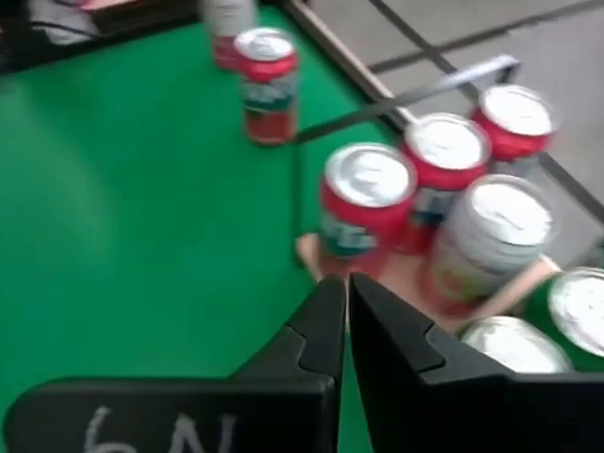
### Give the 3D distance separating the surface at x=160, y=312 and the surface at x=327, y=128. A rough figure will do.
roughly 24 centimetres

### what depth is the surface at x=574, y=325 at
A rough figure will do.
roughly 21 centimetres

### Camera-to-surface at x=160, y=312 range? A rough figure will do.
roughly 39 centimetres

### How far away from the viewer does the surface at x=327, y=128 sit? A rough figure will do.
roughly 28 centimetres

### camera to the surface at x=432, y=25 distance pls
A rough figure will do.
roughly 199 centimetres

### Would you say the surface at x=73, y=291 or the surface at x=220, y=162 is farther from the camera?
the surface at x=220, y=162

### Let me know whether the surface at x=573, y=196 is farther from the camera than 300 centimetres. (yes/no)
no

